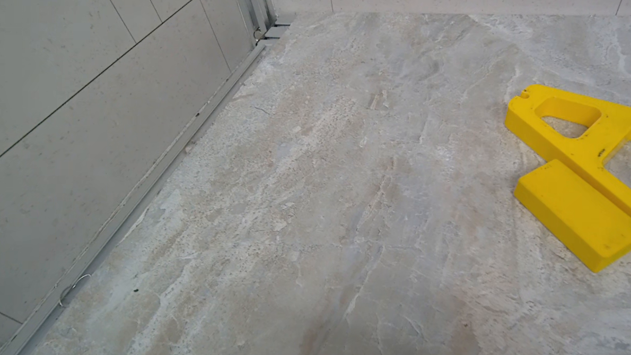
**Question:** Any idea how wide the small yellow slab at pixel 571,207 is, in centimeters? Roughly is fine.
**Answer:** 3 centimetres.

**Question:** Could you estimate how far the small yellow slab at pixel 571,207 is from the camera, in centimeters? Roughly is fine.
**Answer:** 19 centimetres.

